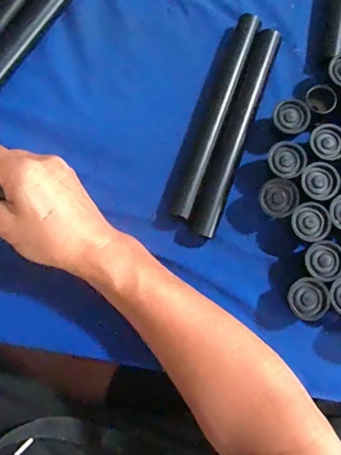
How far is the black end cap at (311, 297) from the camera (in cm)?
34.5
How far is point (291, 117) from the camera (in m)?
0.36
